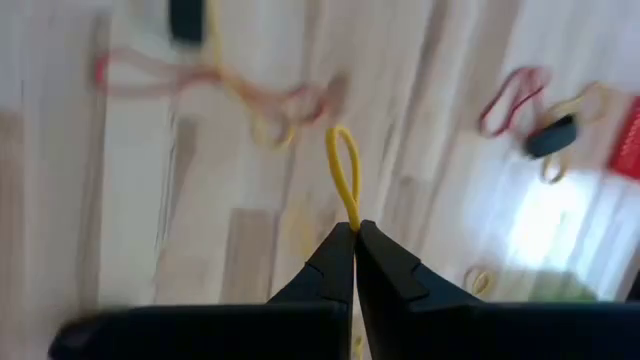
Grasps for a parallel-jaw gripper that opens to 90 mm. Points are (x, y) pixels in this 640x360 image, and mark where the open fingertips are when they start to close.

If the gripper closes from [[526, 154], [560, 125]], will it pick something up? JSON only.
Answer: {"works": false, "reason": "finger_hits_object"}

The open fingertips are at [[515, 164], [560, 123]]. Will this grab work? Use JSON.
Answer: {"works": false, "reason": "finger_hits_object"}

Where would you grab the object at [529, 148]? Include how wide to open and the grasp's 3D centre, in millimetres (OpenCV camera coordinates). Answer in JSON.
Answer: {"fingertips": [[541, 118], [552, 156]], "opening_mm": 46, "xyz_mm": [221, -43, 322]}

